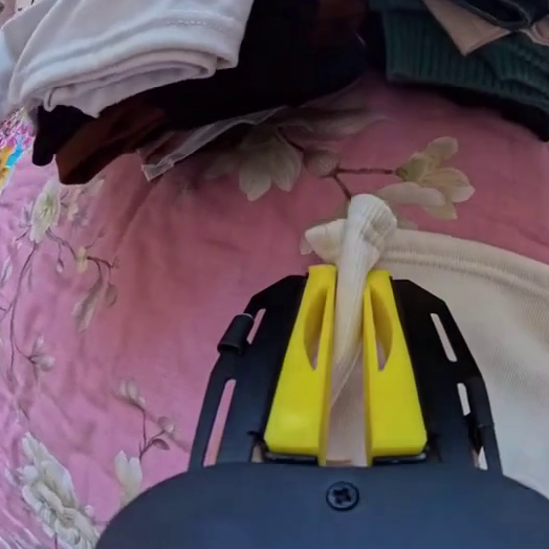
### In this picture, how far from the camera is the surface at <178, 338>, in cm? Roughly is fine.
18 centimeters.

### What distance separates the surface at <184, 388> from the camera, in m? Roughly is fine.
0.17 meters.

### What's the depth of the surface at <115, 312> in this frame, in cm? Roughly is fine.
20 centimeters.

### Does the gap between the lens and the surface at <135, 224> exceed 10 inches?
Nope.

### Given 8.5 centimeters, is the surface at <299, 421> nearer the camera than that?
Yep.

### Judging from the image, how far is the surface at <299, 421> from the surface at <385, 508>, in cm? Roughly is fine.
3 centimeters.

